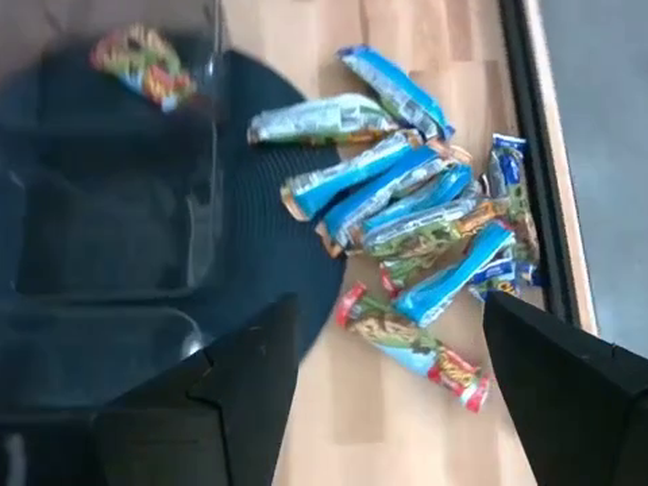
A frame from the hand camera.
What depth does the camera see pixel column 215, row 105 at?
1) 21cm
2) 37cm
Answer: 2
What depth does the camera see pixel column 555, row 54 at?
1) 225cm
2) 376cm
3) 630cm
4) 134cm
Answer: 4
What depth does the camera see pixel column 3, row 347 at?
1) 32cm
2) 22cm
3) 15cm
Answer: 1
